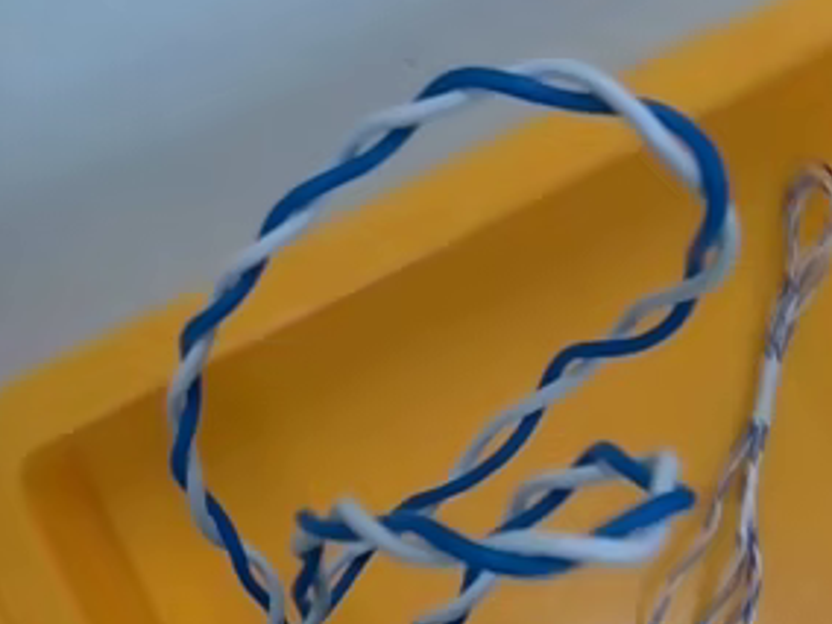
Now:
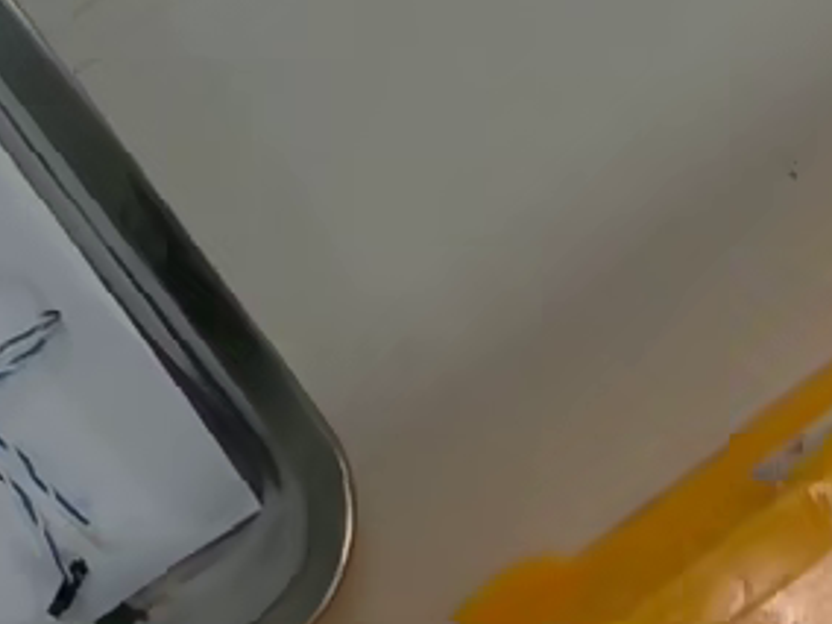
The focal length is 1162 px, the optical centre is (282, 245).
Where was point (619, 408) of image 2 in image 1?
[219, 243]
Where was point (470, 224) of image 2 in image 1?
[109, 49]
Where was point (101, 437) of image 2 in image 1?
out of view
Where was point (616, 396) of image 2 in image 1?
[218, 231]
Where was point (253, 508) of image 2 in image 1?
out of view
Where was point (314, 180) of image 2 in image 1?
out of view
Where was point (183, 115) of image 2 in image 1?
out of view
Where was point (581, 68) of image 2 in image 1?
out of view
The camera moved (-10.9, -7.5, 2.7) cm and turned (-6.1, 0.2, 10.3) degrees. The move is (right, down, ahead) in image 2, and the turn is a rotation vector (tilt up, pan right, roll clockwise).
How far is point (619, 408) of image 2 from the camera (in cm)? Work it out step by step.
Same point in image 1: (219, 243)
Lens distortion: small
Without the rotation = (219, 243) rotated by (6.1, -0.2, -10.3) degrees = (204, 131)
Shift in x = 204 - 619 = -415 px
Pixels from centre = 204 - 282 = -78 px
Depth = (focal length · move right - pixels from centre · move ahead) / shift = (1162 · (-10.9) - (-78) · 2.7) / (-415) = (-12665.8 - (-210.6)) / (-415) = -12455.2 / (-415) = 30.0 cm
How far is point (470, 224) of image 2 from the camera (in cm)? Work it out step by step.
Same point in image 1: (109, 49)
Lens distortion: small
Without the rotation = (109, 49) rotated by (6.1, -0.2, -10.3) degrees = (57, -45)
Shift in x = 57 - 470 = -413 px
Pixels from centre = 57 - 282 = -225 px
Depth = (focal length · move right - pixels from centre · move ahead) / shift = (1162 · (-10.9) - (-225) · 2.7) / (-413) = (-12665.8 - (-607.5)) / (-413) = -12058.3 / (-413) = 29.2 cm
